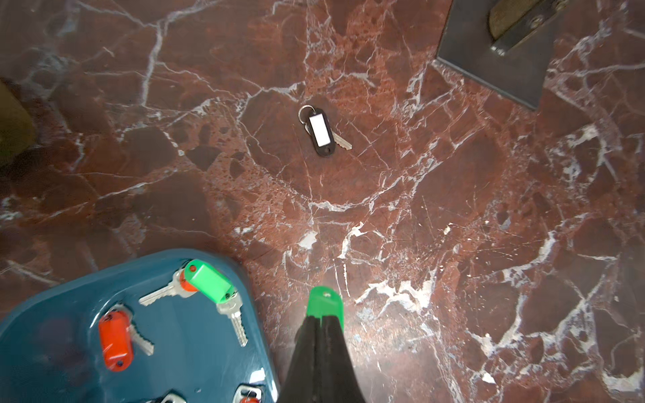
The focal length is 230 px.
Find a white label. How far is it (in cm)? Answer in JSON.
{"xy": [321, 135], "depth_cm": 23.7}
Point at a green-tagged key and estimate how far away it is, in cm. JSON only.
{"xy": [202, 276], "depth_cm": 20.5}
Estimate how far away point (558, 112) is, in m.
0.289
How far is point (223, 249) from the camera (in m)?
0.220
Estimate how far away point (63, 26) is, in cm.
21.2
